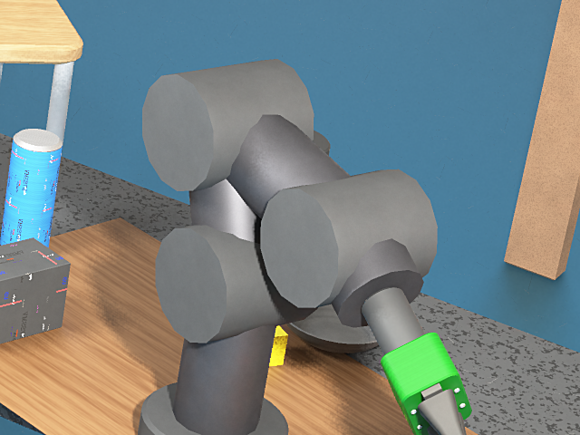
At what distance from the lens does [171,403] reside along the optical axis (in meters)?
2.434

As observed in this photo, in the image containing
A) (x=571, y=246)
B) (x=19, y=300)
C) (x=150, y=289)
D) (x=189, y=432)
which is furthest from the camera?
(x=571, y=246)

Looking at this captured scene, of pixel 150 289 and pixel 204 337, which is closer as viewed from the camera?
pixel 204 337

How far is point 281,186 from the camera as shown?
7.427 ft

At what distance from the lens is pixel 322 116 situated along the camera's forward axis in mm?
4845

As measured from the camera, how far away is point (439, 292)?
4.246 m

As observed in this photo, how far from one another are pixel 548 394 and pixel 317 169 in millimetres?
509

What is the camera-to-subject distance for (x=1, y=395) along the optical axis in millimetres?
2465

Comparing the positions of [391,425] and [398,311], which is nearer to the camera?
[398,311]

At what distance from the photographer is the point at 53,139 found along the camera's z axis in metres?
2.701

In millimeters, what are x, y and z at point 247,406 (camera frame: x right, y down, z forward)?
(-40, 178, 2384)

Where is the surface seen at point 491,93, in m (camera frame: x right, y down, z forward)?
(0.407, -0.250, 5.093)

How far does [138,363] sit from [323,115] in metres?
2.320

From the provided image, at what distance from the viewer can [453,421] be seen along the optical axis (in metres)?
2.141

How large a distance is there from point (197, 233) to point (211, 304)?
0.066m

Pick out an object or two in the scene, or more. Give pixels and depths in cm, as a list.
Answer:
- can (31, 187): 269.4 cm

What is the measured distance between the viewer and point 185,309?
2336 millimetres

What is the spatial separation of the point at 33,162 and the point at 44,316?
18.9 centimetres
